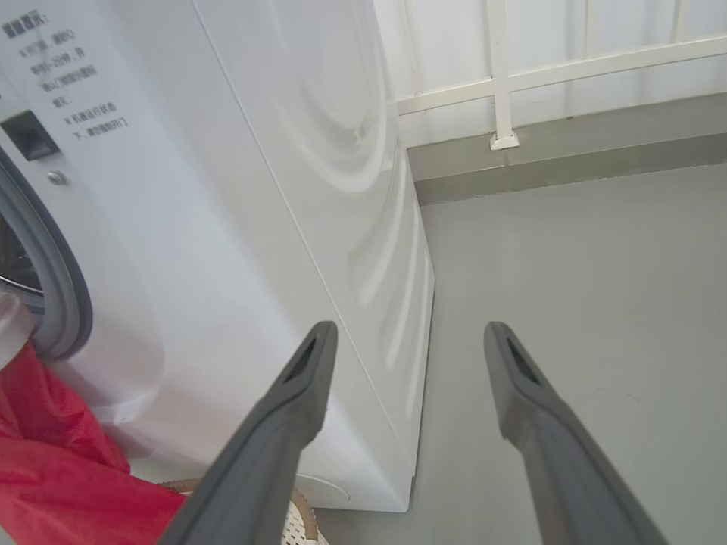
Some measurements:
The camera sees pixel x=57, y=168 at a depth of 21.7 centimeters.
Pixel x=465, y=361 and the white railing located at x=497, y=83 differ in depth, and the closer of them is pixel x=465, y=361.
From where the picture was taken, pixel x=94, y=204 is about 22.7 centimeters away.
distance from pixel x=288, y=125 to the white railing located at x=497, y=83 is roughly 92.1 centimeters
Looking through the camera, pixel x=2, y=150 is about 22.1 centimeters away.
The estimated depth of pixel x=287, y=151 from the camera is 25.4 centimeters.
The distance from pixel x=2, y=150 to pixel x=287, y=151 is 15.4 centimeters.
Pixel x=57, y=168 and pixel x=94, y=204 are 2.4 centimeters apart.
